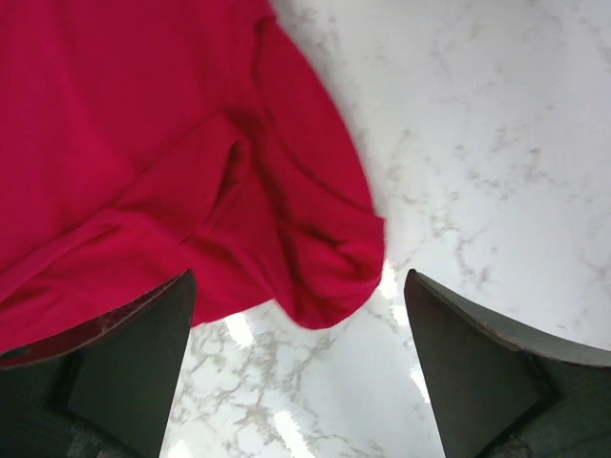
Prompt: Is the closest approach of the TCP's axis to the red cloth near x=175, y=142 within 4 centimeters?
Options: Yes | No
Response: No

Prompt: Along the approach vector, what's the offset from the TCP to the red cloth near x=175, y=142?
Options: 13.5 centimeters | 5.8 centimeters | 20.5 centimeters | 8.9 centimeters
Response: 13.5 centimeters

